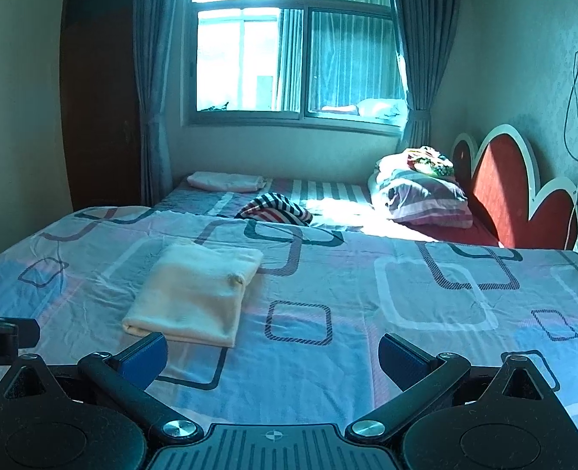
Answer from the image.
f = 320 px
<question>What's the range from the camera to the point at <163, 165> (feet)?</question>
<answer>7.5 feet</answer>
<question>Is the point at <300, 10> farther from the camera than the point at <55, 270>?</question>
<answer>yes</answer>
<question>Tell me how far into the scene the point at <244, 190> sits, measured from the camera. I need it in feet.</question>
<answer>6.8 feet</answer>
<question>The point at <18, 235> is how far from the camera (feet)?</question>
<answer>6.5 feet</answer>
